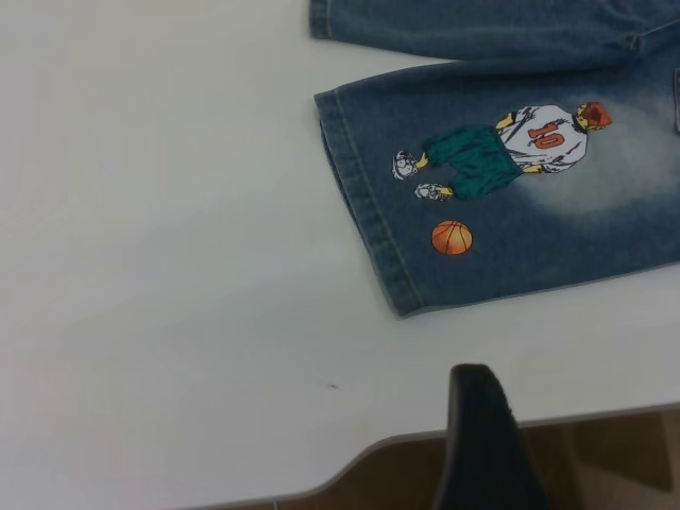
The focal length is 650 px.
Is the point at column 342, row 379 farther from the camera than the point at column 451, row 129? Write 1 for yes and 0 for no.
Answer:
0
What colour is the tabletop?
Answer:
The tabletop is white.
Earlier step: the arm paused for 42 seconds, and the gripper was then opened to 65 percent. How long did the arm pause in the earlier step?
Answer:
The arm paused for 42 seconds.
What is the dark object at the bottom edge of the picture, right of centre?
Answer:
It looks like a black finger of the gripper.
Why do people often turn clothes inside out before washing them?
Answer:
It helps protect the outer side from fading and wear.
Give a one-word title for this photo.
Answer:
Denim
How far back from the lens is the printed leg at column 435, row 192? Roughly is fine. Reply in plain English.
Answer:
The printed leg at column 435, row 192 sits about 375 mm away.
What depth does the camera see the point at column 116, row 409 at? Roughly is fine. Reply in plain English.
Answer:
Looks like 333 mm.
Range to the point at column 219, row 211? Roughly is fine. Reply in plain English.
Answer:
372 mm, roughly.
